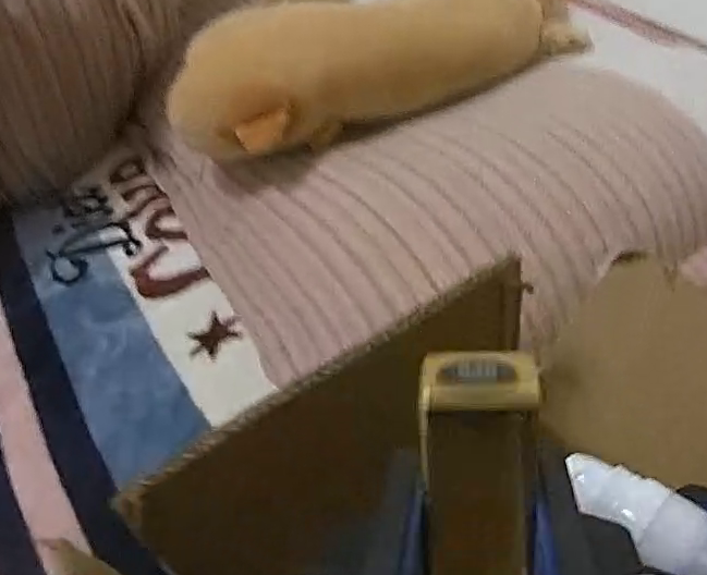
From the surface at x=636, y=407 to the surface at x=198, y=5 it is 591 millimeters.
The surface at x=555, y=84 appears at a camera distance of 431 millimeters.
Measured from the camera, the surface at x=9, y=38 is 446 millimeters away.
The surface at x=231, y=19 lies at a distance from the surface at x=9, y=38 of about 182 millimeters.
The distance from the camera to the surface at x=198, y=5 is 625 millimeters.
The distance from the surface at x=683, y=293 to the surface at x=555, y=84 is 276 millimeters.
